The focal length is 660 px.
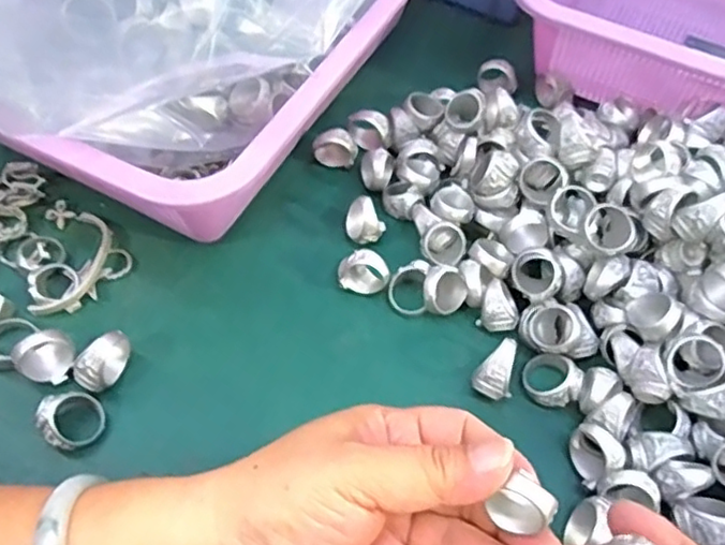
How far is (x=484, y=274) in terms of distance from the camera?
345mm

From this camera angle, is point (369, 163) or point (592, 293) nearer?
point (592, 293)

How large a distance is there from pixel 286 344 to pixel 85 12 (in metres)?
0.193

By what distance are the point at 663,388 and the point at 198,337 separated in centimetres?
22.6

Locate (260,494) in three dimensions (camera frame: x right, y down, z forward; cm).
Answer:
(-3.3, 7.2, 21.5)

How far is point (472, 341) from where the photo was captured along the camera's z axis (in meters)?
0.349

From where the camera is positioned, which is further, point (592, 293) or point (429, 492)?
point (592, 293)

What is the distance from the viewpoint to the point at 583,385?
31.9cm

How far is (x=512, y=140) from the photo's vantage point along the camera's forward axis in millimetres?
381

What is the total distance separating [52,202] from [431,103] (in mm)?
232

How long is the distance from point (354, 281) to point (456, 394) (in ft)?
0.259

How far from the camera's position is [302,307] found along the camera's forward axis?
353 millimetres

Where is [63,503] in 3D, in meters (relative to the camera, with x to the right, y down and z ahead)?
(-0.102, 0.079, 0.225)

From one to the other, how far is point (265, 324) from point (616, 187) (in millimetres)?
201

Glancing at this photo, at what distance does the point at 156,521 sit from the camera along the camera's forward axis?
0.219 m

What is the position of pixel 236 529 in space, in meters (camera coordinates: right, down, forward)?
(-0.040, 0.082, 0.212)

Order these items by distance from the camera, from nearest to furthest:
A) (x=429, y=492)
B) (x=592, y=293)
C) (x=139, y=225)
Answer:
(x=429, y=492) → (x=592, y=293) → (x=139, y=225)

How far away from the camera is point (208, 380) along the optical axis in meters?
0.327

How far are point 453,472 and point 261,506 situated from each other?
0.205ft

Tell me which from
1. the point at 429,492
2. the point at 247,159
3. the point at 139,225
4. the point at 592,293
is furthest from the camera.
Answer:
the point at 139,225

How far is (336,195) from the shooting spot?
40.0cm

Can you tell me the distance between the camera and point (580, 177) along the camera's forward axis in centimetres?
36.4

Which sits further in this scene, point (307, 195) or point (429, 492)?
point (307, 195)
